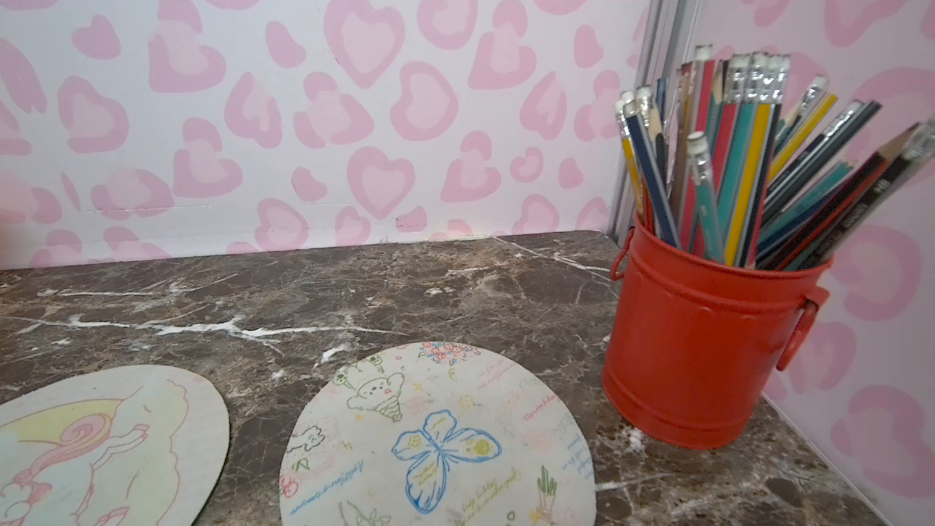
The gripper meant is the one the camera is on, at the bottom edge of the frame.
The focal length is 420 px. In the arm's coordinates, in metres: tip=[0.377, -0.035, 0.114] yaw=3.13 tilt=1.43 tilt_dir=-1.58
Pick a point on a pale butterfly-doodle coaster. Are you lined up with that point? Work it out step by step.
Pale butterfly-doodle coaster: at (437, 478)
Where the gripper would land if lowered vertically: below the image
Error right in the image ~ -0.023 m
Error up in the image ~ 0.084 m
Image right, in the arm's axes = (cos(yaw), sin(yaw)) = (cos(3.13), sin(3.13)) = (-1.000, 0.012)
Image up, in the arm's axes = (-sin(yaw), cos(yaw)) = (-0.012, -1.000)
Move = error right * image right + error up * image up = -0.023 * (-1.000, 0.012) + 0.084 * (-0.012, -1.000) = (0.022, -0.084) m
Goal = tip + move = (0.377, -0.035) + (0.022, -0.084) = (0.399, -0.119) m
Distance to move = sqrt(0.022**2 + (-0.084)**2) = 0.087 m
Lined up (within 0.02 m)? 0.087 >= 0.02, so no
